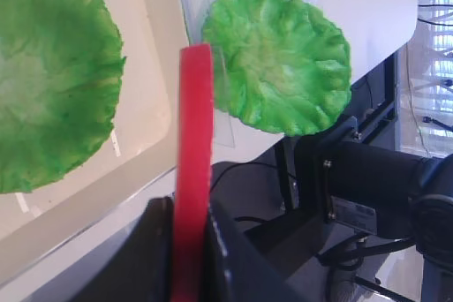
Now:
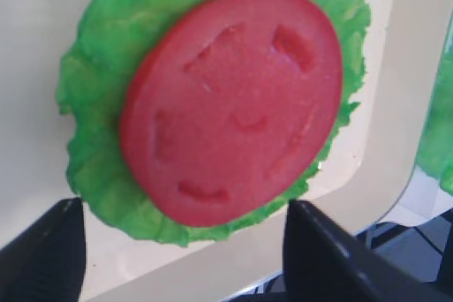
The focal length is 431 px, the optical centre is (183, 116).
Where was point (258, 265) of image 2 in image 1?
[95, 208]
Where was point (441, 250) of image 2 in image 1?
[295, 179]
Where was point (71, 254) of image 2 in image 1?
on the gripper
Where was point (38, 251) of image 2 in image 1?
on the gripper
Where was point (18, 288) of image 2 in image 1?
on the gripper
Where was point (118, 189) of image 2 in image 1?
out of view
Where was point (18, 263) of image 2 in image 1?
on the gripper
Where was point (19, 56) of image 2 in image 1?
out of view
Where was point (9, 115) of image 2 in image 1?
out of view
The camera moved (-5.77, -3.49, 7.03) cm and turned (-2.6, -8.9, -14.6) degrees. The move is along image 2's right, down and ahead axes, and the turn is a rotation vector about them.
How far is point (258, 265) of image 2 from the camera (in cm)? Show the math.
Same point in image 1: (95, 208)
Lens distortion: small
With the camera's turn undone = (95, 208) rotated by (2.6, 8.9, 14.6) degrees = (146, 170)
Disparity in x = 146 − 258 = -112 px
Pixels from centre = 146 − 183 = -37 px
Depth = (focal length × move right − pixels from centre × move ahead) / disparity = (431 × (-5.77) − (-37) × 7.03) / (-112) = (-2486.87 − (-260.11)) / (-112) = -2226.76 / (-112) = 19.9 cm
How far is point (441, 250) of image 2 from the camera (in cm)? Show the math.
Same point in image 1: (295, 179)
Lens distortion: small
With the camera's turn undone = (295, 179) rotated by (2.6, 8.9, 14.6) degrees = (350, 198)
Disparity in x = 350 − 441 = -91 px
Pixels from centre = 350 − 183 = 167 px
Depth = (focal length × move right − pixels from centre × move ahead) / disparity = (431 × (-5.77) − 167 × 7.03) / (-91) = (-2486.87 − 1174.01) / (-91) = -3660.88 / (-91) = 40.2 cm
